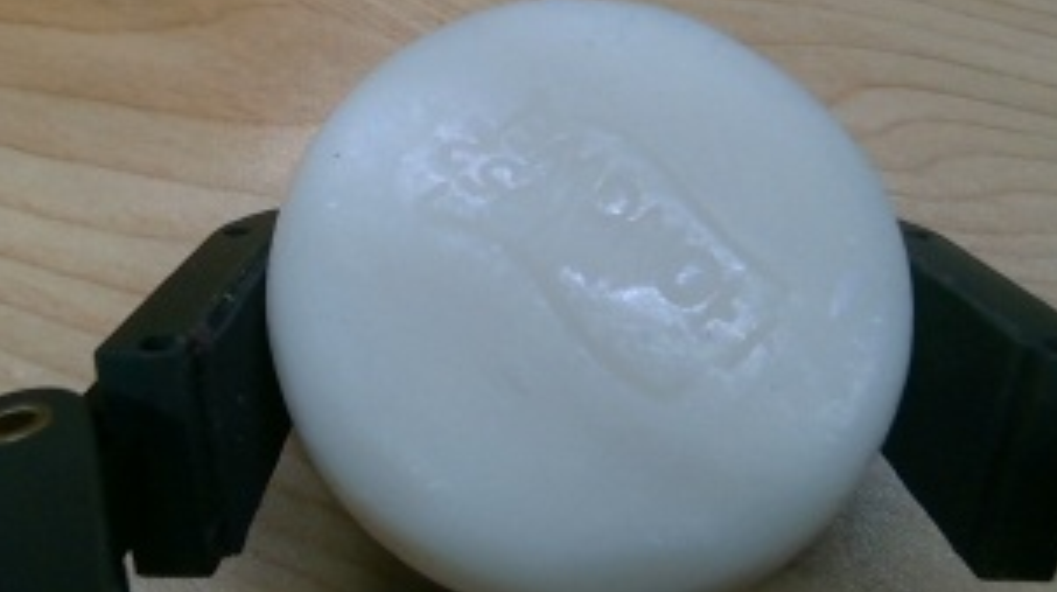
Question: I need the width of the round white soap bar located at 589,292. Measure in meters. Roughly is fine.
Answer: 0.06 meters.

